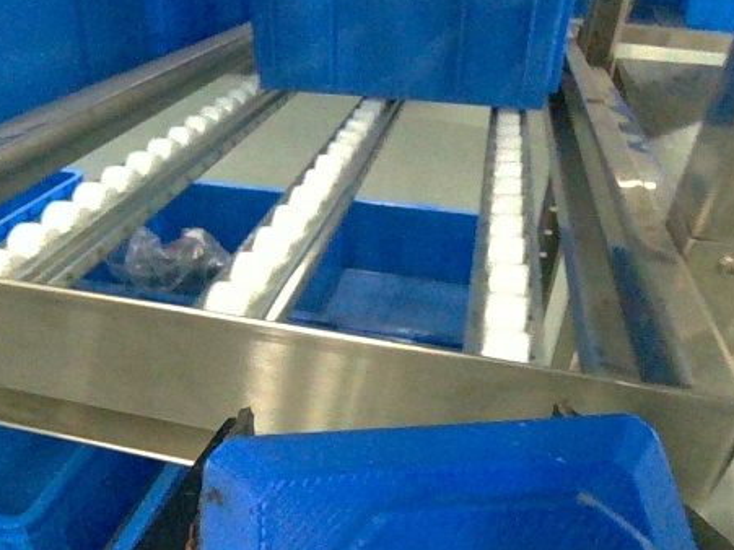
Q1. Taking depth into account, what's the distance between the point at (671, 384) and the point at (472, 453) in millimeters? Number only.
A1. 246

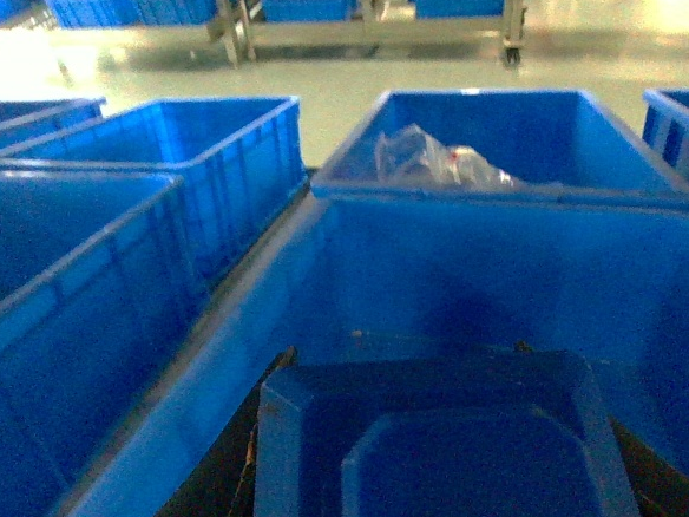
Q2. Taking depth into account, what's the distance between the point at (361, 332) and the point at (110, 311) in millimeters? Number only.
A2. 242

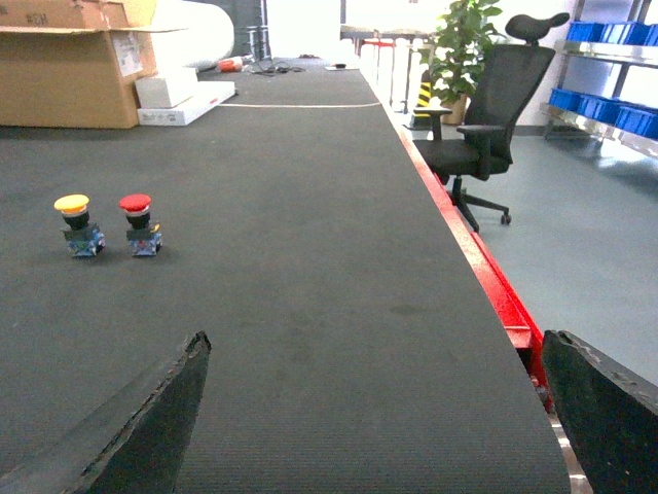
Q3. Taking depth into account, what's the distance between the point at (451, 466) and the point at (254, 129) in millimeters? Number only.
A3. 1048

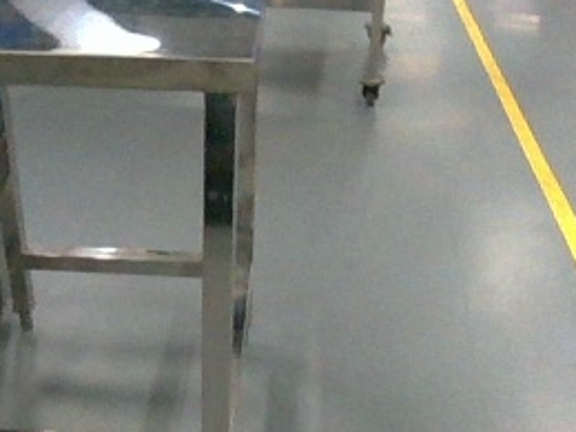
Q4. Taking depth into account, what's the distance between the point at (231, 34) and the point at (218, 76) in millimeters? Number only.
A4. 112

